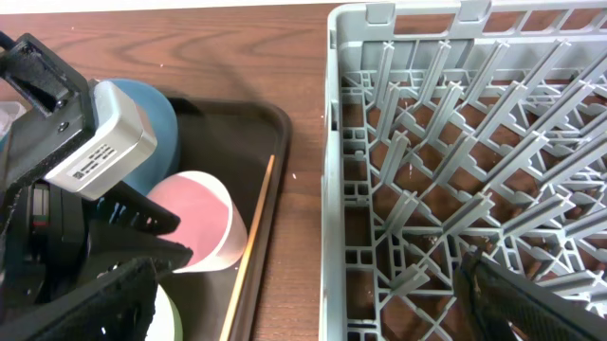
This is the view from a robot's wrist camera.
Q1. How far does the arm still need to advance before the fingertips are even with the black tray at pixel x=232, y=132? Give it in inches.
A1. 11.1 inches

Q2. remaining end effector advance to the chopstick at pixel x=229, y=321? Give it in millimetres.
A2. 115 millimetres

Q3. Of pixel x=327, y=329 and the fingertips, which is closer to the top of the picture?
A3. the fingertips

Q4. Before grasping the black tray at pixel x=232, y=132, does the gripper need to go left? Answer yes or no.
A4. yes

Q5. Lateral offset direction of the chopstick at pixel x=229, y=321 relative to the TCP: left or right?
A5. left

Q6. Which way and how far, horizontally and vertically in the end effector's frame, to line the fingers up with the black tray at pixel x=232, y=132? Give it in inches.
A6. left 3.3 inches, then down 1.7 inches

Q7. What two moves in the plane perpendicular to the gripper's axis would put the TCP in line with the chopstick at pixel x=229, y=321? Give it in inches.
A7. left 2.5 inches, then down 6.3 inches

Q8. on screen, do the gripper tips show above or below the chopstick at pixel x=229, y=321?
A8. above

